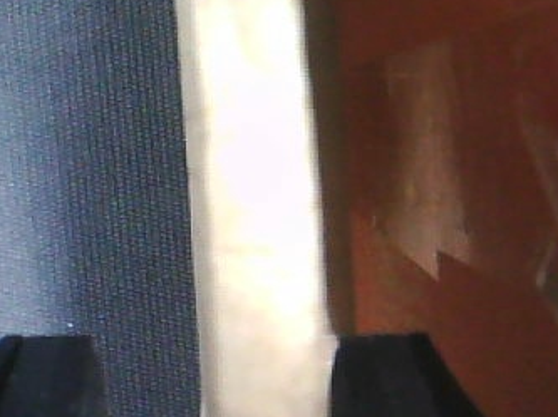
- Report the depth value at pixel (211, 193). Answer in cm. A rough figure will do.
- 10 cm or so.
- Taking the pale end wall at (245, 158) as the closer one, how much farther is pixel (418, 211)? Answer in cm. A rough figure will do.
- By about 8 cm.
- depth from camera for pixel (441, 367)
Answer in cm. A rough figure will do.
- 10 cm or so.
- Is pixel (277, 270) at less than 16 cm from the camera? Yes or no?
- yes
